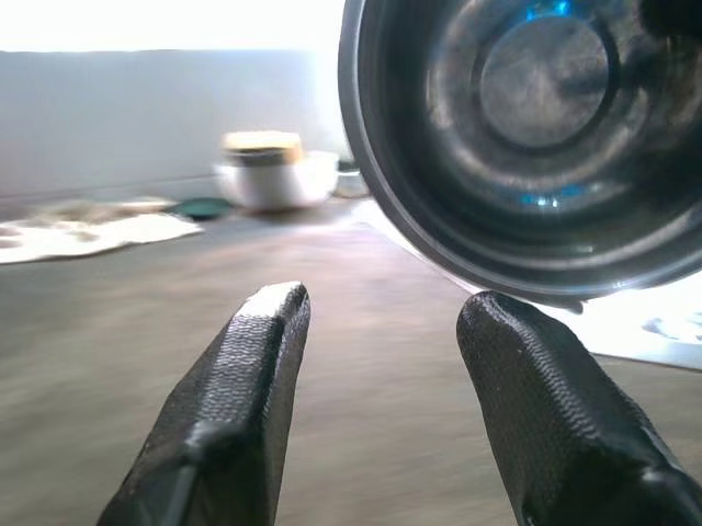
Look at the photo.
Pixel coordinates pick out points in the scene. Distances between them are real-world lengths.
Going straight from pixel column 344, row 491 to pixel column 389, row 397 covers 5 centimeters.
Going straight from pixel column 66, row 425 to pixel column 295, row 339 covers 16 centimeters.
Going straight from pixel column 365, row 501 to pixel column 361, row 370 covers 7 centimeters.
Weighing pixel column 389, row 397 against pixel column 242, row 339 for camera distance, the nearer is pixel column 242, row 339.
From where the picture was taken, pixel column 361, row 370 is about 21 centimeters away.
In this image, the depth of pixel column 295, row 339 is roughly 8 centimeters.
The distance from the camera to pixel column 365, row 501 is 15 centimeters.
